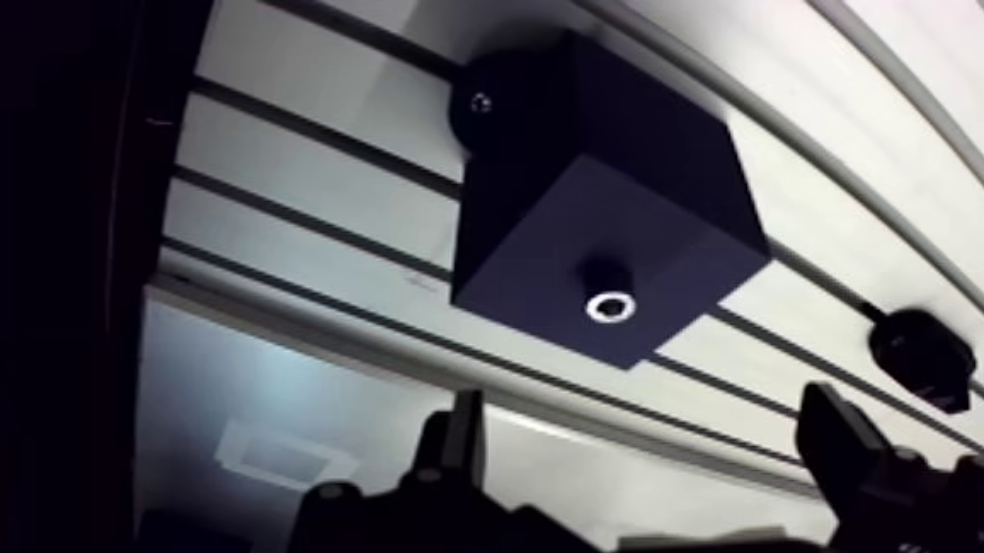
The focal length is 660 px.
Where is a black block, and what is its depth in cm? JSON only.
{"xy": [594, 186], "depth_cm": 17.2}
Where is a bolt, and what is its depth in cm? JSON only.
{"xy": [612, 307], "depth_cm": 20.3}
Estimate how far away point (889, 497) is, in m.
0.104
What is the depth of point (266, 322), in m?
0.330
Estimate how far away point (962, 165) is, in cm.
24.0
